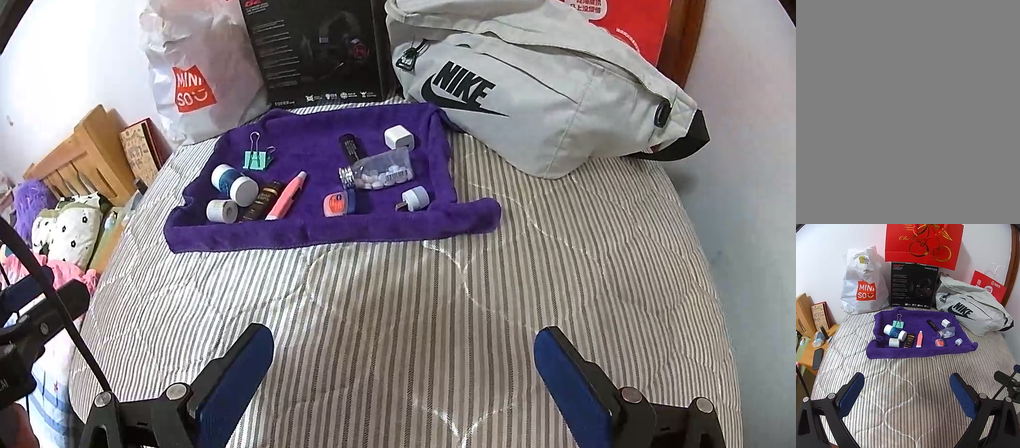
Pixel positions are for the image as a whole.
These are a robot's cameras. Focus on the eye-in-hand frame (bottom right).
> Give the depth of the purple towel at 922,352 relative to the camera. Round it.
I'd estimate 12 in.
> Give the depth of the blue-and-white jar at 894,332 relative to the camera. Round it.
I'd estimate 14 in.
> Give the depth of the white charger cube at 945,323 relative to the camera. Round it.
I'd estimate 17 in.
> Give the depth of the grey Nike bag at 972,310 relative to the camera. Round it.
I'd estimate 16 in.
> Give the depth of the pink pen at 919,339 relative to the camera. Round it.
I'd estimate 14 in.
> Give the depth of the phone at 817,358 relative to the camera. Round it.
I'd estimate 17 in.
